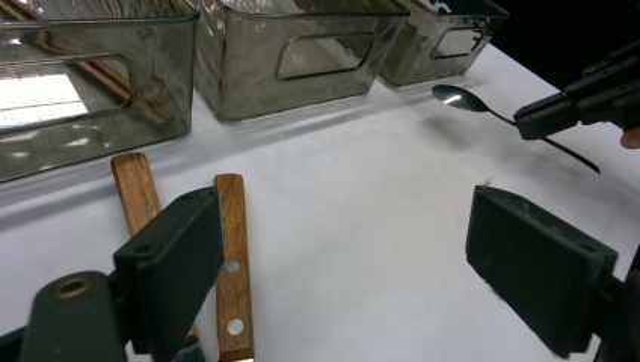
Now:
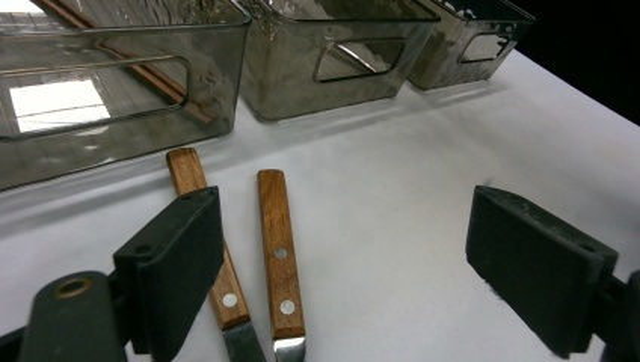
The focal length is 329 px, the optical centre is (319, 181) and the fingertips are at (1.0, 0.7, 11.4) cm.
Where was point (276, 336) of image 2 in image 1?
[221, 360]
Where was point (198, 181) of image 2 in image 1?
[146, 189]
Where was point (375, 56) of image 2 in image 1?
[346, 51]
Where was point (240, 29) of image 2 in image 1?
[188, 23]
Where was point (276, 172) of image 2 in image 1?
[235, 177]
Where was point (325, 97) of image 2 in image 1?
[291, 95]
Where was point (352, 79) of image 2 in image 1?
[319, 76]
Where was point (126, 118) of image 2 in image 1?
[67, 120]
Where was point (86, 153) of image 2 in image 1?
[18, 160]
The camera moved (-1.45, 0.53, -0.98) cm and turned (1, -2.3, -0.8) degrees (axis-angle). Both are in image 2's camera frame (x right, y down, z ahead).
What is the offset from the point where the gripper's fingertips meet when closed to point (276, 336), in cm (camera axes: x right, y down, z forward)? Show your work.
Same point in image 1: (221, 360)
Lens distortion: small
Without the rotation = (221, 360) rotated by (-1, 2.3, 0.8) degrees = (232, 364)
Disparity in x = 232 - 276 = -44 px
Pixels from centre = 232 - 319 = -87 px
Depth = (focal length * move right - pixels from centre * move ahead) / disparity = (329 * (-1.45) - (-87) * (-0.98)) / (-44) = (-477.05 - 85.26) / (-44) = -562.31 / (-44) = 12.8 cm
Right of the camera = (x - centre x) * depth / focal length = (276 - 319) * 12.8 / 329 = -1.7 cm
Down from the camera = (y - centre y) * depth / focal length = (336 - 181) * 12.8 / 329 = 6.0 cm
Offset = (right, down, depth) - fingertips = (-1.7, 6.0, 12.8) - (1.0, 0.7, 11.4) = (-2.7, 5.3, 1.4) cm
Would closing now pinch that exact spot? no
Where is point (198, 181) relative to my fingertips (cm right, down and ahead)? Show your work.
Same point in image 1: (146, 189)
Lens distortion: small
Without the rotation = (146, 189) rotated by (-1, 2.3, 0.8) degrees = (162, 192)
Disparity in x = 162 - 198 = -36 px
Pixels from centre = 162 - 319 = -157 px
Depth = (focal length * move right - pixels from centre * move ahead) / disparity = (329 * (-1.45) - (-157) * (-0.98)) / (-36) = (-477.05 - 153.86) / (-36) = -630.91 / (-36) = 17.5 cm
Right of the camera = (x - centre x) * depth / focal length = (198 - 319) * 17.5 / 329 = -6.4 cm
Down from the camera = (y - centre y) * depth / focal length = (181 - 181) * 17.5 / 329 = 0.0 cm
Offset = (right, down, depth) - fingertips = (-6.4, 0.0, 17.5) - (1.0, 0.7, 11.4) = (-7.4, -0.7, 6.1) cm
Would closing now pinch that exact spot? no
